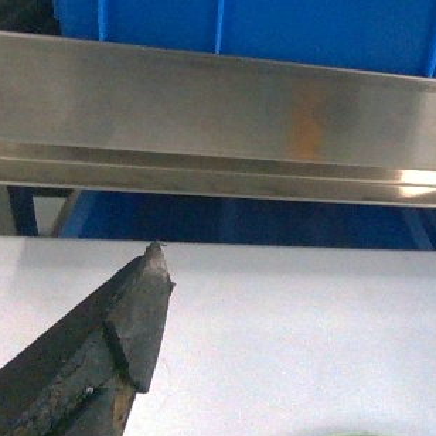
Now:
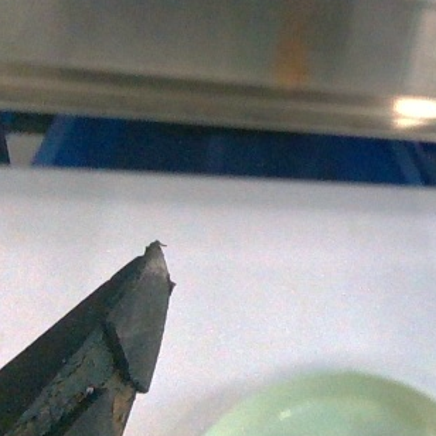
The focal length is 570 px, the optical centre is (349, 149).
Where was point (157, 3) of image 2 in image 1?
[186, 92]
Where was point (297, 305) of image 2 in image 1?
[314, 369]
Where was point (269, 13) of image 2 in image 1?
[286, 98]
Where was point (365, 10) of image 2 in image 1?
[373, 93]
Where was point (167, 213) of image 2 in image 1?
[189, 280]
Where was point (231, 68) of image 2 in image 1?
[251, 147]
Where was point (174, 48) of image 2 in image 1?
[200, 131]
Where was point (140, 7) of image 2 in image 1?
[171, 96]
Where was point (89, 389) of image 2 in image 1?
on the gripper
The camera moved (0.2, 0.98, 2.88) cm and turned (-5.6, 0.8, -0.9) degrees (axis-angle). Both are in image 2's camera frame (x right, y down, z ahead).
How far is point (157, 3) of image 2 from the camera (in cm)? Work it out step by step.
Match in image 1: (186, 92)
Lens distortion: small
With the camera's turn undone = (186, 92) rotated by (5.6, -0.8, 0.9) degrees = (176, 32)
Disparity in y = 32 - 3 = 29 px
Pixels from centre = 32 - 149 = -117 px
Depth = (focal length × move down - pixels from centre × move ahead) / disparity = (570 × 0.98 - (-117) × 2.88) / 29 = (558.6 - (-336.96)) / 29 = 895.56 / 29 = 30.9 cm
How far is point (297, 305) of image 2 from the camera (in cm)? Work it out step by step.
Match in image 1: (314, 369)
Lens distortion: small
With the camera's turn undone = (314, 369) rotated by (5.6, -0.8, 0.9) degrees = (304, 307)
Disparity in x = 304 - 297 = 7 px, too small to triangulate
Depth by eye ≈ 36.3 cm
